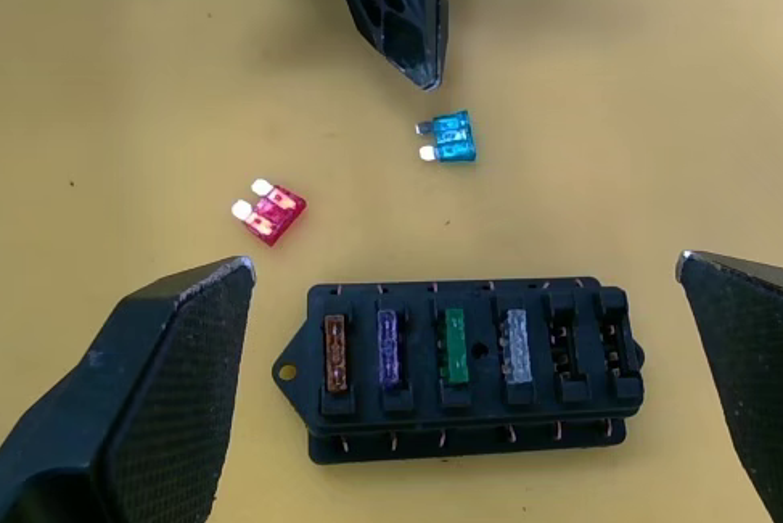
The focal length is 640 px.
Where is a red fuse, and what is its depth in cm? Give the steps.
Pixel: (280, 206)
Edges: (249, 229), (285, 188)
Size in the image = sqrt((285 - 249)**2 + (229 - 188)**2) = 55 px
Physical size ~ 1.7 cm
Depth = focal length * physical size / size in the image = 640 * 1.7 / 55 = 19.8 cm
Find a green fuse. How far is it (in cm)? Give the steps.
Pixel: (455, 356)
Edges: (455, 309), (455, 383)
Size in the image = 383 - 309 = 74 px
Physical size ~ 1.9 cm
Depth = focal length * physical size / size in the image = 640 * 1.9 / 74 = 16.4 cm
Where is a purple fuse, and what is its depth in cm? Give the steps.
Pixel: (385, 319)
Edges: (386, 309), (390, 388)
Size in the image = sqrt((390 - 386)**2 + (388 - 309)**2) = 79 px
Physical size ~ 2.0 cm
Depth = focal length * physical size / size in the image = 640 * 2.0 / 79 = 16.2 cm
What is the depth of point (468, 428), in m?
0.169
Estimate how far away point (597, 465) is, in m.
0.191
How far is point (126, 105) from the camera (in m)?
0.215
